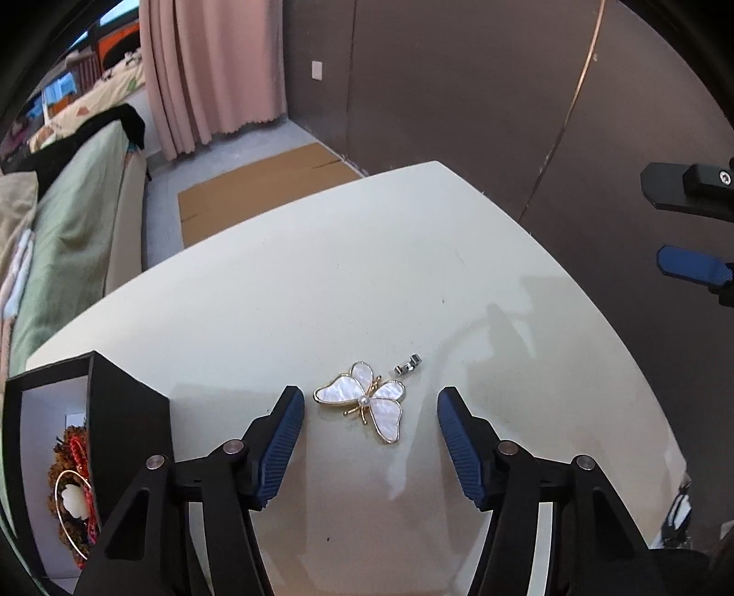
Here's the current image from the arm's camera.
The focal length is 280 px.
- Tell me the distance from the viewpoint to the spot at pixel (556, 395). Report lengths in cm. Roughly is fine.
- 13 cm.
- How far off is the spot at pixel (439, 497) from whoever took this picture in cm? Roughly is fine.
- 10 cm.
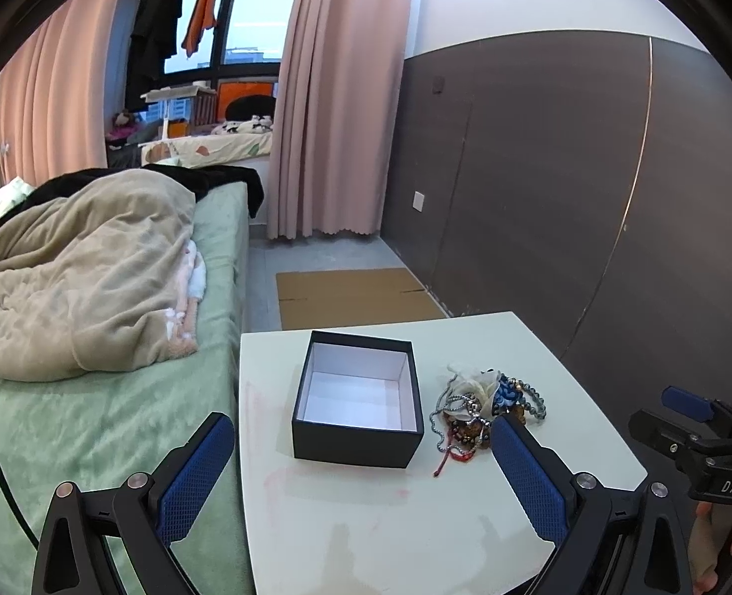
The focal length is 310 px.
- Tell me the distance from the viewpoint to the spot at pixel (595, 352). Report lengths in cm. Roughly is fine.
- 62 cm.
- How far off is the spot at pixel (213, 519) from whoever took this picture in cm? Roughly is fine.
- 18 cm.
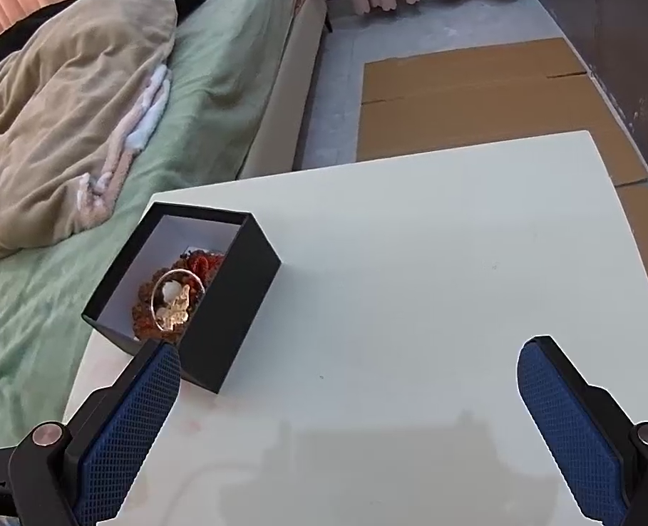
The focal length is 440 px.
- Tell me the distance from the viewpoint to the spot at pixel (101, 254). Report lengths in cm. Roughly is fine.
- 43 cm.
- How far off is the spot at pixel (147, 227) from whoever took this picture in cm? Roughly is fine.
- 34 cm.
